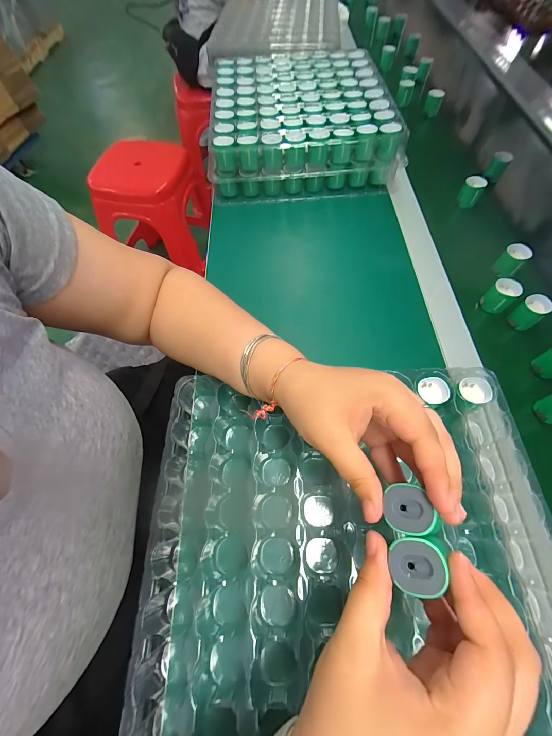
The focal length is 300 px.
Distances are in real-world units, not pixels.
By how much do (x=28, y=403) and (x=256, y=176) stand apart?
1.455 ft

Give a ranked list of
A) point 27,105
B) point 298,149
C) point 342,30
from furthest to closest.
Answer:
point 27,105 → point 342,30 → point 298,149

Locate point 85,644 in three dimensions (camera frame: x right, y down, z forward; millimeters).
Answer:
(-123, 178, 191)

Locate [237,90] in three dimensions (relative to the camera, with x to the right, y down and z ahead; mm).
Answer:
(-69, -490, 525)

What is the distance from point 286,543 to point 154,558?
11.3cm

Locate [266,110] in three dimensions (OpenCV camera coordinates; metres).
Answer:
(-0.015, -0.414, 0.479)

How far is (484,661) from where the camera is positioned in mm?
129

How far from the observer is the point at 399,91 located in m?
0.605

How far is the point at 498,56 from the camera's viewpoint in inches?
53.43

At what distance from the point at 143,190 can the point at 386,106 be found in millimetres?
802

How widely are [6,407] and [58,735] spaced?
325 millimetres

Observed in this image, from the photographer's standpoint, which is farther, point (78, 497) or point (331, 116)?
point (331, 116)

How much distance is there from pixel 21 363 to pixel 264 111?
51.8 cm

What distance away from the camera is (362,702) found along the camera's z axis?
0.455ft

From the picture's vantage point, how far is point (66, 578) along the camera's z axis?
0.608 feet

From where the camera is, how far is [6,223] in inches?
7.42

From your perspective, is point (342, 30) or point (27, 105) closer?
point (342, 30)

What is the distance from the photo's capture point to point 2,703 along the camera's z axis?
5.98 inches

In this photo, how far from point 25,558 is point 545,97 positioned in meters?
1.878

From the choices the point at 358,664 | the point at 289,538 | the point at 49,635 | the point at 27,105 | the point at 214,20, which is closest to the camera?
the point at 358,664

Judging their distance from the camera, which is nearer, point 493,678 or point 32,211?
point 493,678

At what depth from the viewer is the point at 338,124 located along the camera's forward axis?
17.65 inches

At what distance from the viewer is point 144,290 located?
0.981ft
